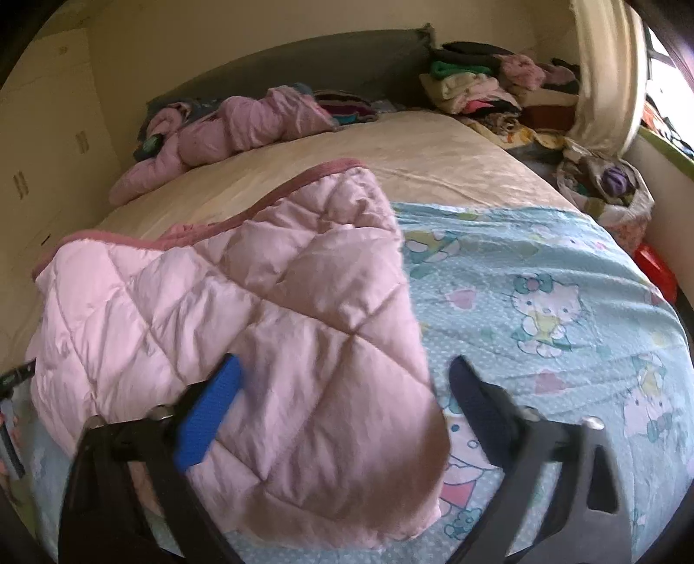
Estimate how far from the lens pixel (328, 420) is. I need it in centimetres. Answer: 9.4 cm.
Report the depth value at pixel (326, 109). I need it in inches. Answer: 39.9 in.
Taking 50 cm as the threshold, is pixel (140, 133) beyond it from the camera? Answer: Yes.
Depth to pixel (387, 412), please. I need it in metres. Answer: 0.091 m.
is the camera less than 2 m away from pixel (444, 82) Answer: Yes.
